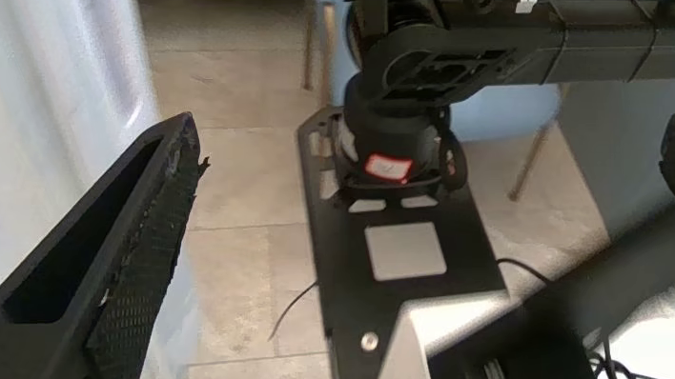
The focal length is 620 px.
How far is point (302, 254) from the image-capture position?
1.478 m

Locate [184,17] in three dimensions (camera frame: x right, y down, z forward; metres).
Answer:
(-0.478, -0.546, 1.971)

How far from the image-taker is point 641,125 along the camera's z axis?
143.7 centimetres

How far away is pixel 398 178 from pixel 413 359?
330 millimetres

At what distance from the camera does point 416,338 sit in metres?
0.222

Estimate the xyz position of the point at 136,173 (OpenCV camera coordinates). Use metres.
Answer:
(-0.034, -0.003, 0.108)

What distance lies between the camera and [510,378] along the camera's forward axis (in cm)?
19.4

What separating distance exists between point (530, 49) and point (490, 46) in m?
0.038

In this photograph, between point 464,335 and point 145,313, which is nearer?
point 145,313

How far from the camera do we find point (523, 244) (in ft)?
5.126

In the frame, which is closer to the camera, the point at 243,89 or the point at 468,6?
the point at 468,6

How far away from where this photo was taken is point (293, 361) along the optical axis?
131.6 centimetres

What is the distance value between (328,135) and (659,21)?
1.005ft

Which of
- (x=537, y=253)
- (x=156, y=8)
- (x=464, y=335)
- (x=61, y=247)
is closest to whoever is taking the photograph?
(x=61, y=247)

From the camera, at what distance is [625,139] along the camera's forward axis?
4.917ft

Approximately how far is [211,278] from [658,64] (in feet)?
3.621

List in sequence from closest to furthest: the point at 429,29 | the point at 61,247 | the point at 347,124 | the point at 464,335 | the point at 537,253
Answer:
the point at 61,247
the point at 464,335
the point at 429,29
the point at 347,124
the point at 537,253

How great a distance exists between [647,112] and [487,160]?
0.451m

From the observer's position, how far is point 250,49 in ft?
6.286

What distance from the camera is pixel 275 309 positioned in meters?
1.386

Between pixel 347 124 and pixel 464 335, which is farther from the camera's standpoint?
pixel 347 124

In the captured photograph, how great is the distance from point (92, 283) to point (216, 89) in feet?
5.777

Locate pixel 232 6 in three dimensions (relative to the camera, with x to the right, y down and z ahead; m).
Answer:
(-0.341, -0.604, 2.037)
